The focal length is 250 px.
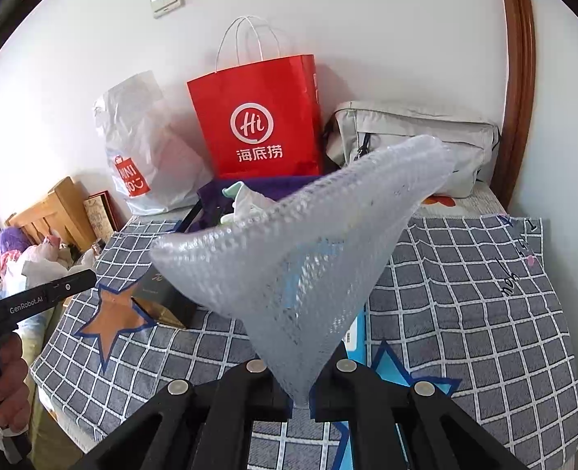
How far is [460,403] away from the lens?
0.571ft

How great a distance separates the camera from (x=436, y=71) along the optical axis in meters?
0.404

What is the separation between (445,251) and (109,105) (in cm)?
66.4

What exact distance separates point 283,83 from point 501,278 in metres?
0.484

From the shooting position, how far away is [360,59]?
43.2cm

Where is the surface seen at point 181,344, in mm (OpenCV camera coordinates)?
(-149, 146, 296)

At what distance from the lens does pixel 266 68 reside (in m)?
0.373

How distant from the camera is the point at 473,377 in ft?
0.630

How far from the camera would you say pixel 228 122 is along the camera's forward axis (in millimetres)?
454

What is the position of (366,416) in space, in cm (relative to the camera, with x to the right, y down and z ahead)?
(2.0, 4.6, 5.0)

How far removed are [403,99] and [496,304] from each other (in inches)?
18.17

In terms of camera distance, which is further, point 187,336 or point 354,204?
point 187,336

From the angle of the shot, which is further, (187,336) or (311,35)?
(311,35)

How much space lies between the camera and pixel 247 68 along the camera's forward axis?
37.7 centimetres

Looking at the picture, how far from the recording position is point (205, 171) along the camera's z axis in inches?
21.68

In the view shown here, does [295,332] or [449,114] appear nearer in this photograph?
[295,332]

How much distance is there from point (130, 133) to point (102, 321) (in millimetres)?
361
